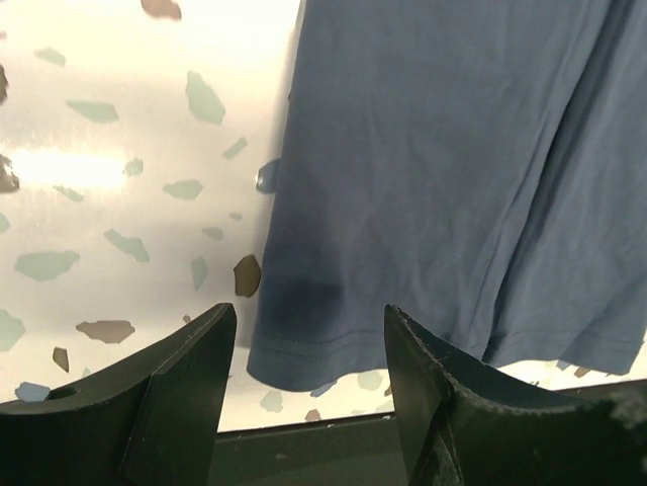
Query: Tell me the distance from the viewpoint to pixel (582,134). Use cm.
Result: approx. 19.1 centimetres
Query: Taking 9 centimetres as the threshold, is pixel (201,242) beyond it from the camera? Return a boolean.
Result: true
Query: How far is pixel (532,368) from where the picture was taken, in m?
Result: approx. 0.261 metres
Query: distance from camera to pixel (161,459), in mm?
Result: approx. 81 millimetres
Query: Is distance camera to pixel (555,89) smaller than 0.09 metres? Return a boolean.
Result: false
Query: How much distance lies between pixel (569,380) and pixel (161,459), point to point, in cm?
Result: approx. 29.1 centimetres
